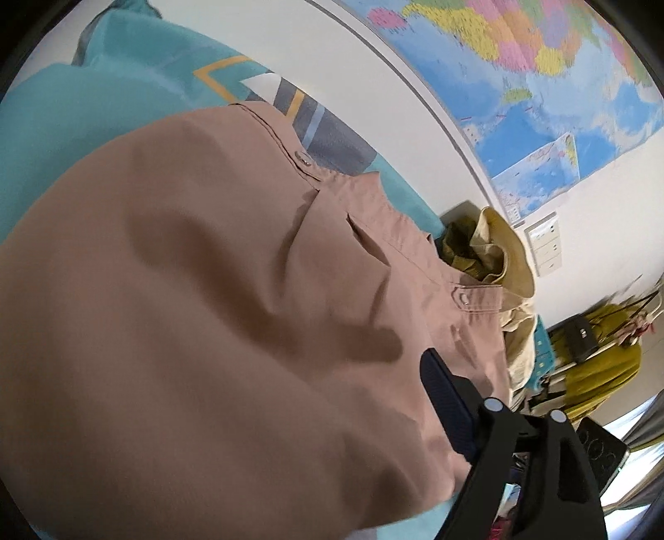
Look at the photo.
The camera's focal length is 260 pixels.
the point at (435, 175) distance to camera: 326 mm.
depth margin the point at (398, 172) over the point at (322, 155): 46 mm.
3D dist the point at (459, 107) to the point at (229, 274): 325 mm.
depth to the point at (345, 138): 271 mm.
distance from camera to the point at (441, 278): 268 mm.
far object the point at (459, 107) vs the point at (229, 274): The point at (459, 107).
